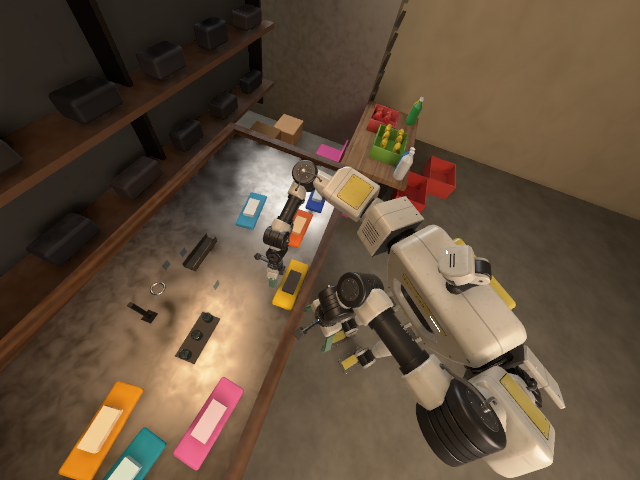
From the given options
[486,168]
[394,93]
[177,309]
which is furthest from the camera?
[486,168]

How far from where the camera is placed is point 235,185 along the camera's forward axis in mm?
1546

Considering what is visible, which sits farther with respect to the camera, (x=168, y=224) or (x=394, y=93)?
(x=394, y=93)

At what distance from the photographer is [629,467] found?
181.1 centimetres

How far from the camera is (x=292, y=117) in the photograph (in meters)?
3.088

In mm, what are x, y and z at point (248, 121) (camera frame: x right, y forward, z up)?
(-975, 3240, 1615)

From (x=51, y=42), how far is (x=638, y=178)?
584.8cm

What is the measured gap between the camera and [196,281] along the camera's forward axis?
1.179m

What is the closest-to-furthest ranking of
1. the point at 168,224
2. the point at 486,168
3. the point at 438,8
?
the point at 168,224
the point at 438,8
the point at 486,168

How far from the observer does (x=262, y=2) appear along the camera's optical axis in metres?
2.377

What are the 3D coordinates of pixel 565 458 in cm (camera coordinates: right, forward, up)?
(182.7, 176.9, -162.6)

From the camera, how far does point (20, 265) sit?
1155 mm

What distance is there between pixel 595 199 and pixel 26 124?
598.8 centimetres

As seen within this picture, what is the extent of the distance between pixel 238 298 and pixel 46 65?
1.305m

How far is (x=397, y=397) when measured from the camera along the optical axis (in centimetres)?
179.1

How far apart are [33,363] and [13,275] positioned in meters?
0.517

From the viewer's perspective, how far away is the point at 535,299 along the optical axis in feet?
8.177

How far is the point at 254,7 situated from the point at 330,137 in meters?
1.617

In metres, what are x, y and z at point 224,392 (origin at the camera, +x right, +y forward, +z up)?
(-0.380, 0.947, -0.607)

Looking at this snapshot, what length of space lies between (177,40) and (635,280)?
5.294 m

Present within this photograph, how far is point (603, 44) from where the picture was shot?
94.65 inches

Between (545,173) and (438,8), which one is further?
(545,173)

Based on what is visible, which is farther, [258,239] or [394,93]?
[394,93]
